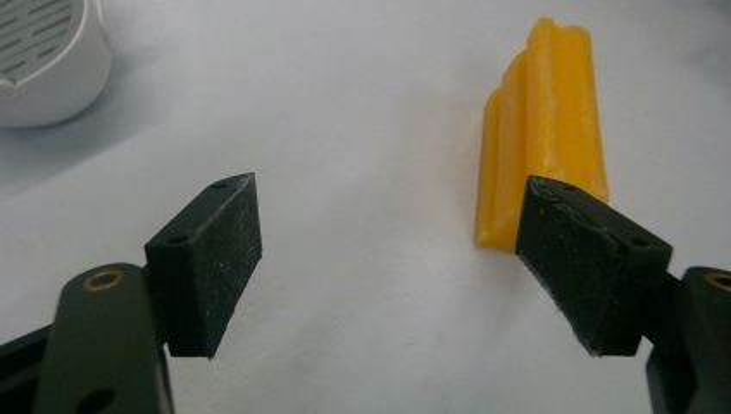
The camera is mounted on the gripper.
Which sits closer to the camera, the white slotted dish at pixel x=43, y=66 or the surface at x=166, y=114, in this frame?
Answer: The white slotted dish at pixel x=43, y=66
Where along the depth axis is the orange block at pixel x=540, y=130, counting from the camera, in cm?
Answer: About 16.2 cm
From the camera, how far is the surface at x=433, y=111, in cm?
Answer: About 24.6 cm
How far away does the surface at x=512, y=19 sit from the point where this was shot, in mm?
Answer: About 296 mm
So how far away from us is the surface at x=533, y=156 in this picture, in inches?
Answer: About 6.3 in
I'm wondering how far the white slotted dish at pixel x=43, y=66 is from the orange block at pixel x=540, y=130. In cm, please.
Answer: About 22.0 cm
